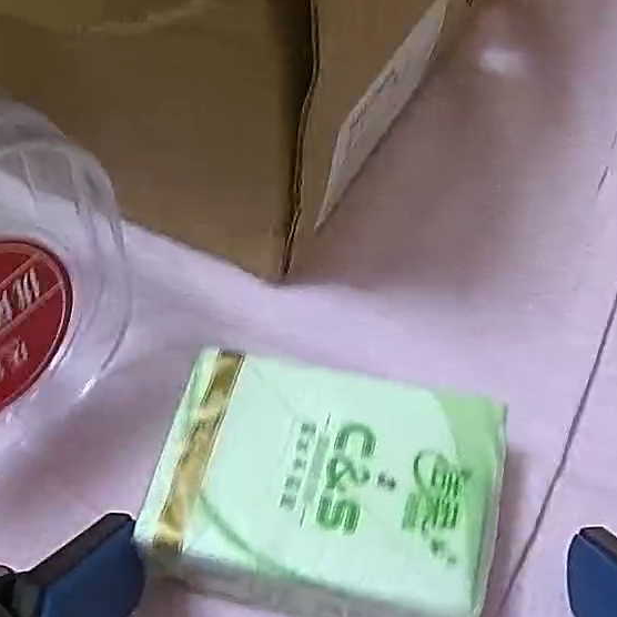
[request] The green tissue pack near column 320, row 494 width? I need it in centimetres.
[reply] I'd put it at 6.2 centimetres.
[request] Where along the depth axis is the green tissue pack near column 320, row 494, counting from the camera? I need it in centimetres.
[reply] Estimated at 14.5 centimetres.
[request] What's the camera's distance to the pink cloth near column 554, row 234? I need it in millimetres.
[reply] Somewhere near 215 millimetres.
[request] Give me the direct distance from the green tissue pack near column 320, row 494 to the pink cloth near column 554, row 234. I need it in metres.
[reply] Roughly 0.107 metres.
